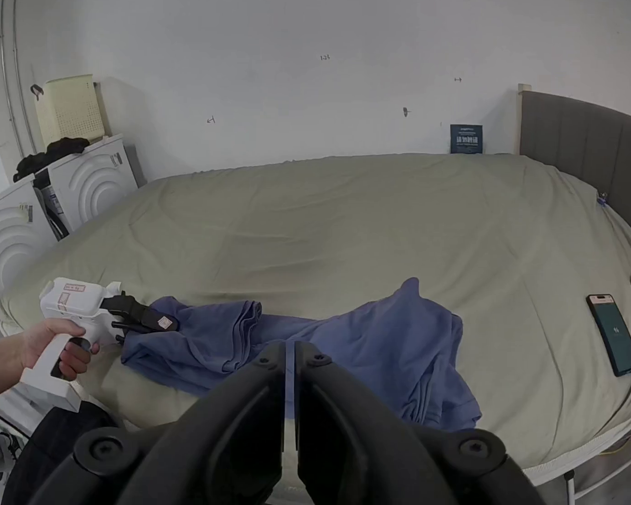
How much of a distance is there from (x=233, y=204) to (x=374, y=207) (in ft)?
1.40

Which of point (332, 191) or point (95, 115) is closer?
point (332, 191)

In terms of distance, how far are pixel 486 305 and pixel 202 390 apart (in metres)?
0.41

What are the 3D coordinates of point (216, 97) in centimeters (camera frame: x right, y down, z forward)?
(-49.2, -79.1, 110.0)

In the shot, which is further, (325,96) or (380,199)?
(325,96)

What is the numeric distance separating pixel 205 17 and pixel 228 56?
0.27m

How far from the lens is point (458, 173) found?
2.499 feet

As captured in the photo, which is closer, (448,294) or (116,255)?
(448,294)

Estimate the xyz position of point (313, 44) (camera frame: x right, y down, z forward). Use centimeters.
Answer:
(1.5, -92.5, 91.1)

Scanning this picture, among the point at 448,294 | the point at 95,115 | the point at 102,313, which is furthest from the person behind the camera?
the point at 95,115

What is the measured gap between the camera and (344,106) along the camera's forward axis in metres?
1.07

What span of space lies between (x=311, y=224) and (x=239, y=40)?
105.1cm

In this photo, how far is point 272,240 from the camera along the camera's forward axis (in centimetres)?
55.7

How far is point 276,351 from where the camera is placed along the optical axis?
101 millimetres

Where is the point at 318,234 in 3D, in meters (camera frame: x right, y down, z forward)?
(0.006, -0.038, 0.558)

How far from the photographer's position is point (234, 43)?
929 mm

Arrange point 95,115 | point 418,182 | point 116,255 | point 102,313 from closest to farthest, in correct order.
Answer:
point 102,313, point 116,255, point 418,182, point 95,115

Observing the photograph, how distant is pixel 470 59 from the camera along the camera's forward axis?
32.61 inches

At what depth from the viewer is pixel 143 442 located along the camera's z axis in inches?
1.84

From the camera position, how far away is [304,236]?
21.94 inches

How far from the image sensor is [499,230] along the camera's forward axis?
0.48 meters

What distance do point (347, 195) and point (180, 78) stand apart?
115.6 centimetres

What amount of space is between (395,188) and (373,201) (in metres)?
0.11
